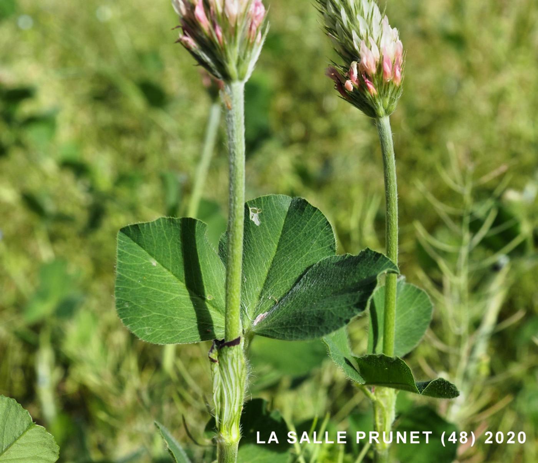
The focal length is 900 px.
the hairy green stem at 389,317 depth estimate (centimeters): 17.3
